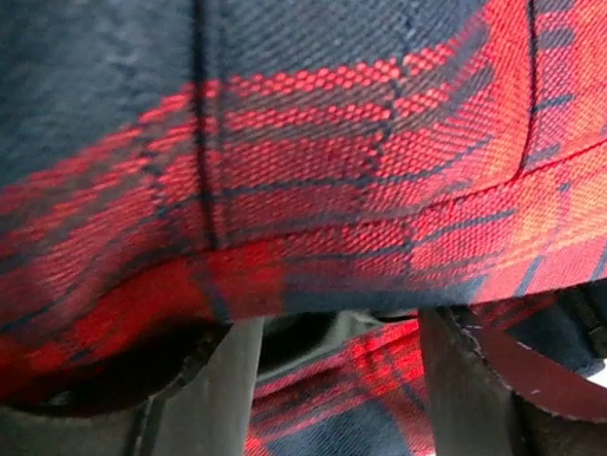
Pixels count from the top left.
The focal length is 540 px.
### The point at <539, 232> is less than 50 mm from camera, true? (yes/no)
No

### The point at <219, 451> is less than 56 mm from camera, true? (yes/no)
No

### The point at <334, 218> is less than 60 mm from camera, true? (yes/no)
No

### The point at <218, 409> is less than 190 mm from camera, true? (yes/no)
Yes

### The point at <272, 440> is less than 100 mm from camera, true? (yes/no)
No

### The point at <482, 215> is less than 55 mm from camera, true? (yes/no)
No

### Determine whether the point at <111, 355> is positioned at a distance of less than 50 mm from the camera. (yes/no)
No

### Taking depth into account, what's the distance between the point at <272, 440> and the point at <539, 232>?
116 mm

